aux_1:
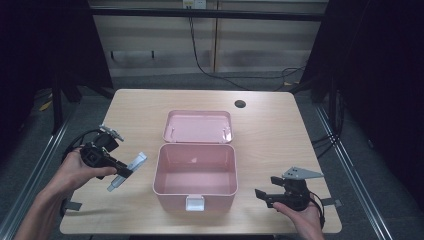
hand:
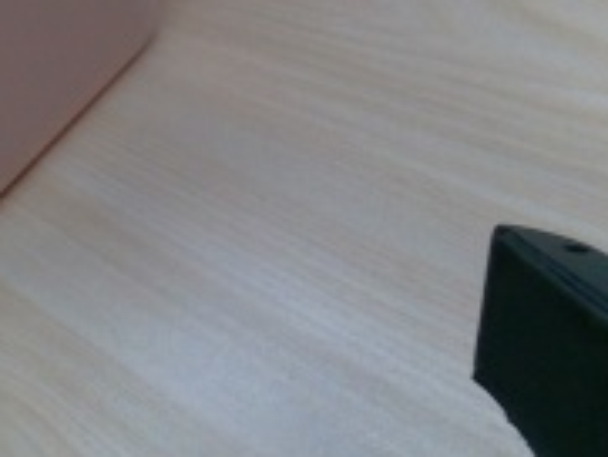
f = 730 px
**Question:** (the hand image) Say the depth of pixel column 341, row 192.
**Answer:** About 19.5 cm

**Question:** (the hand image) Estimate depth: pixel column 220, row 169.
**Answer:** About 20.1 cm

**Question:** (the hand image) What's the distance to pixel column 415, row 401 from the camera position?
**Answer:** About 16.7 cm

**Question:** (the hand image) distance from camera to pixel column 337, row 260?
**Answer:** About 18.5 cm

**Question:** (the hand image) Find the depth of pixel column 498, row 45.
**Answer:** About 21.9 cm

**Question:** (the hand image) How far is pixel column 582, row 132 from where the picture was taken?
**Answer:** About 20.1 cm

